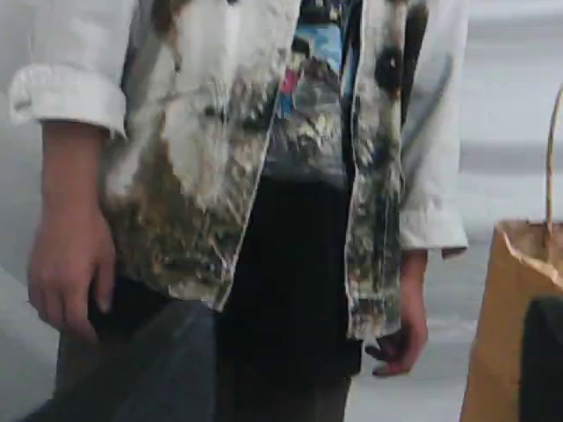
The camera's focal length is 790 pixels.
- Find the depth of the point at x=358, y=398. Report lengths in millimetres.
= 1239
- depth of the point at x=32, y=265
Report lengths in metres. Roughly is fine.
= 0.81
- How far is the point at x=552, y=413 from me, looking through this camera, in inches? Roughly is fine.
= 4
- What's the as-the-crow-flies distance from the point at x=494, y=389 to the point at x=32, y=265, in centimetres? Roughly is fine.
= 52
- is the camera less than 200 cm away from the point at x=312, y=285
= Yes.
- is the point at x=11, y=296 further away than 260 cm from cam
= No.
